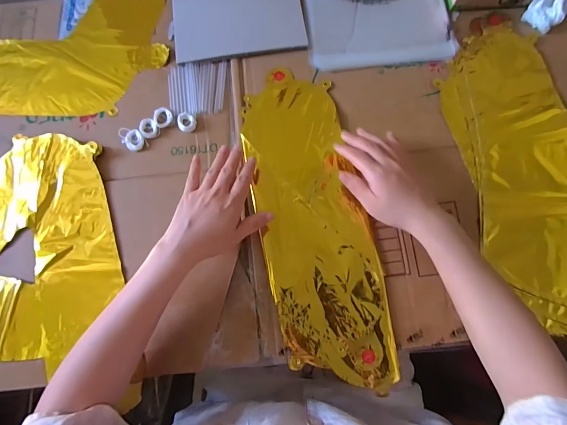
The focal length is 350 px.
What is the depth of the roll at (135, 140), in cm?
47.4
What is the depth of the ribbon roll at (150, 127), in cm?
47.8
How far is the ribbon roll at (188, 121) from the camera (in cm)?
47.9
